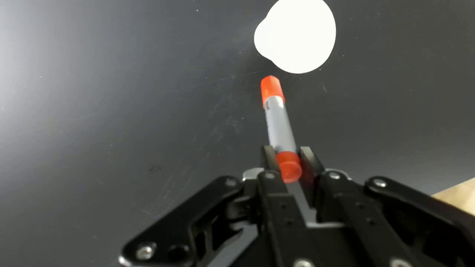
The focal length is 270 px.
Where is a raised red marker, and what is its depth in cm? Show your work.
Pixel: (281, 128)
Edge pixels: (267, 132), (290, 126)
Apparent size = √((290 − 267)² + (132 − 126)²) = 24 px
True size ≈ 1.7 cm
Depth = focal length × true size / apparent size = 270 × 1.7 / 24 = 19.1 cm
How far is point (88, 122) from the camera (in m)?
0.410
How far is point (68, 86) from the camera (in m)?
0.391
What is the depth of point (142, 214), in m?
0.470
